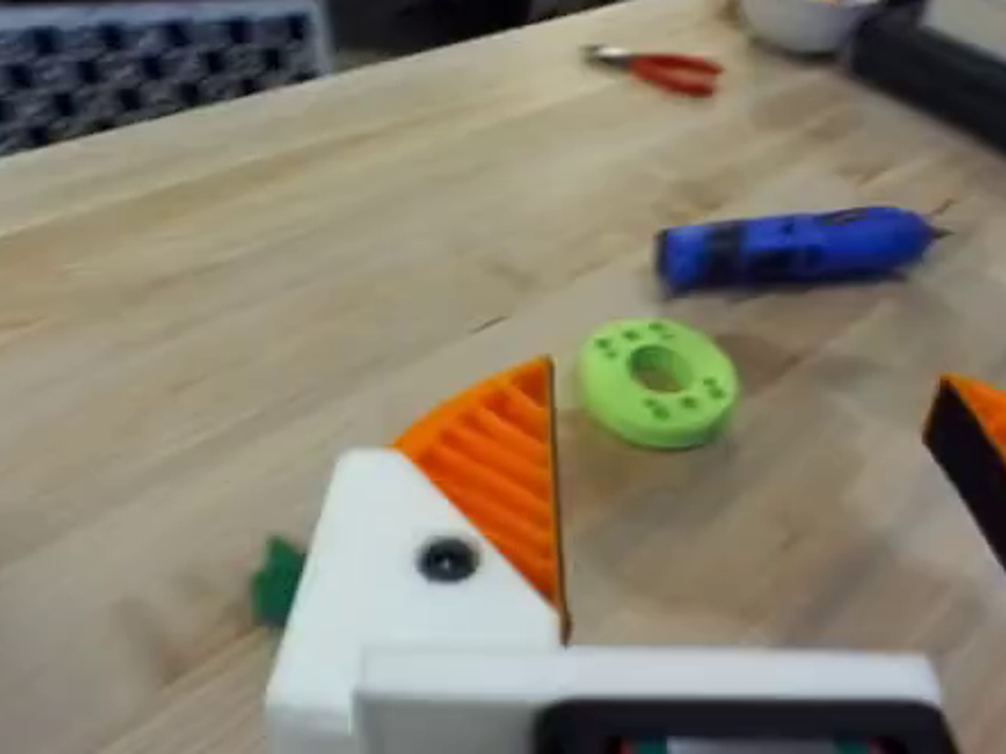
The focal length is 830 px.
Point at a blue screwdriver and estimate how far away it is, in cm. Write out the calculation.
Pixel: (802, 249)
Endpoints: (797, 216), (804, 281)
Apparent span = sqrt((804 - 797)^2 + (281 - 216)^2) = 65 px
True span: about 4.4 cm
Depth = focal length * true span / apparent span = 830 * 4.4 / 65 = 56.2 cm
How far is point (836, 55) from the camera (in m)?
0.876
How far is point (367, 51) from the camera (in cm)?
267.5
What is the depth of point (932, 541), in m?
0.433
